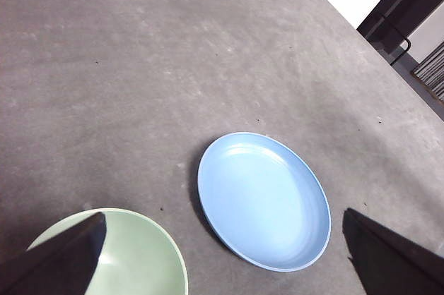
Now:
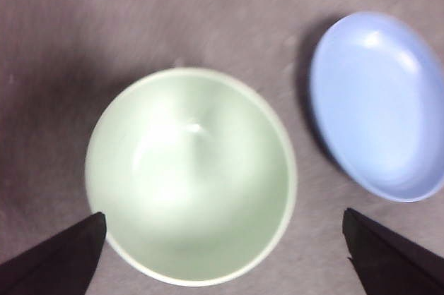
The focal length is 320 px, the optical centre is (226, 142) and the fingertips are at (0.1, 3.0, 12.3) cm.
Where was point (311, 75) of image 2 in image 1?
[199, 188]
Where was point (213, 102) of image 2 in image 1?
[118, 230]
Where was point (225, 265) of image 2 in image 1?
out of view
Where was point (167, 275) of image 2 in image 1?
out of view
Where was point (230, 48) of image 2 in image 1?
[131, 182]
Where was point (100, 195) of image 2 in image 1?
out of view
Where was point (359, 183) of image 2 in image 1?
[258, 265]
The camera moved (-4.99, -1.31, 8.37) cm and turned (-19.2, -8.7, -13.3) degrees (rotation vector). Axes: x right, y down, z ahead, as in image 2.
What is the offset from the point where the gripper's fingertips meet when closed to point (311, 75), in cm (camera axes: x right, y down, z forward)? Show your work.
In image 1: (199, 188)
Lens distortion: small
Without the rotation = (199, 188) rotated by (19.2, 8.7, 13.3) degrees = (250, 79)
Disparity in x = 250 − 311 = -61 px
Pixels from centre = 250 − 226 = 24 px
Depth = (focal length × move right − pixels from centre × move ahead) ÷ disparity = (320 × (-4.99) − 24 × 8.37) ÷ (-61) = (-1596.8 − 200.88) ÷ (-61) = -1797.68 ÷ (-61) = 29.5 cm
Right of the camera = (x − centre x) × depth ÷ focal length = (311 − 226) × 29.5 ÷ 320 = 7.8 cm
Down from the camera = (y − centre y) × depth ÷ focal length = (75 − 142) × 29.5 ÷ 320 = -6.2 cm
From the fingertips = (right, down, depth) − fingertips = (7.8, -6.2, 29.5) − (0.1, 3.0, 12.3) = (7.7, -9.2, 17.2) cm
Between the fingers? no
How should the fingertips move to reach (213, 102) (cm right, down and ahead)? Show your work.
In image 1: (118, 230)
Lens distortion: small
Without the rotation = (118, 230) rotated by (19.2, 8.7, 13.3) degrees = (168, 100)
Disparity in x = 168 − 213 = -45 px
Pixels from centre = 168 − 226 = -58 px
Depth = (focal length × move right − pixels from centre × move ahead) ÷ disparity = (320 × (-4.99) − (-58) × 8.37) ÷ (-45) = (-1596.8 − (-485.46)) ÷ (-45) = -1111.34 ÷ (-45) = 24.7 cm
Right of the camera = (x − centre x) × depth ÷ focal length = (213 − 226) × 24.7 ÷ 320 = -1.0 cm
Down from the camera = (y − centre y) × depth ÷ focal length = (102 − 142) × 24.7 ÷ 320 = -3.1 cm
From the fingertips = (right, down, depth) − fingertips = (-1.0, -3.1, 24.7) − (0.1, 3.0, 12.3) = (-1.1, -6.1, 12.4) cm
Between the fingers? no
